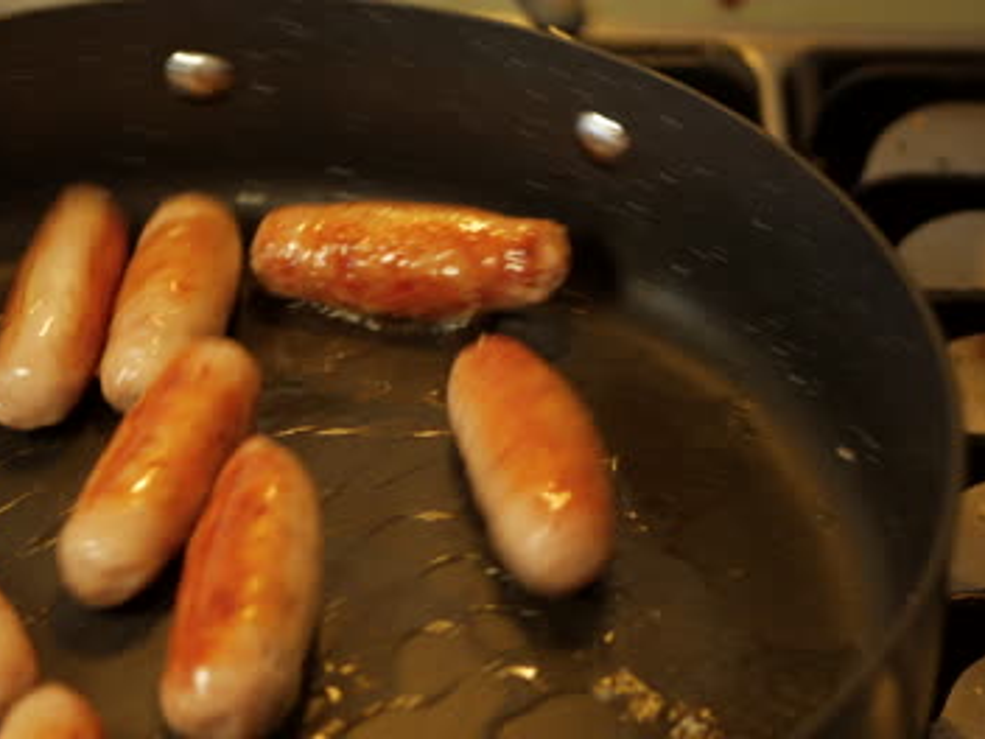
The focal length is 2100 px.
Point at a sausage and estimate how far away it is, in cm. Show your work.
Position in the image: (409, 258)
Endpoints: (253, 253), (566, 264)
Span in pixels = √((566 - 253)² + (264 - 253)²) = 313 px
Real span ≈ 8.8 cm
Depth = focal length · real span / span in pixels = 2100 · 8.8 / 313 = 59.0 cm
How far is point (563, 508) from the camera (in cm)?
51.6
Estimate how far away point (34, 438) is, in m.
0.58
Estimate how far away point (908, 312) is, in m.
0.53
